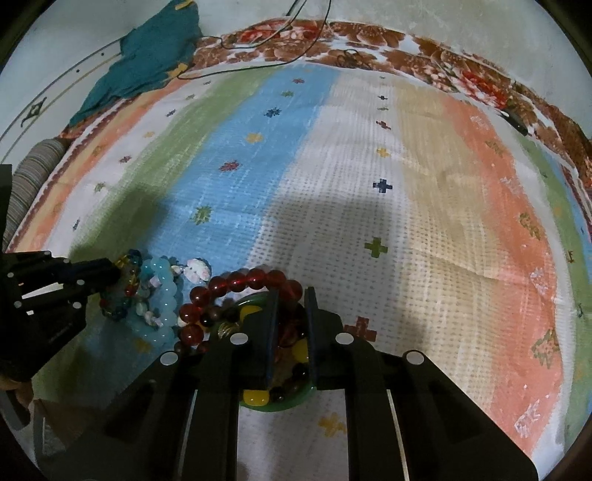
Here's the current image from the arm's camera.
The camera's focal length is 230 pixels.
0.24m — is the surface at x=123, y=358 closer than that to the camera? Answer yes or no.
yes
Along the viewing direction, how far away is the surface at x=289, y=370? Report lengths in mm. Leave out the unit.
113
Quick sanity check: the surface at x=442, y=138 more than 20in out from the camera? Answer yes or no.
no
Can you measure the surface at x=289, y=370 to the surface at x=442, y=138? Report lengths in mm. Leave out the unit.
296
